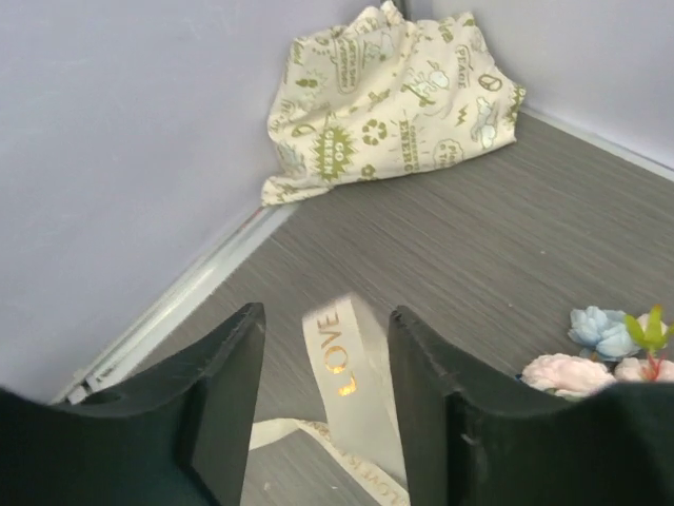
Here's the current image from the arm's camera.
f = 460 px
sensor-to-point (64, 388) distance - 61 cm.
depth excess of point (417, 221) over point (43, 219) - 9 cm.
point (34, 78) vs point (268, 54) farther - Point (268, 54).
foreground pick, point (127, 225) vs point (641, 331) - Point (641, 331).
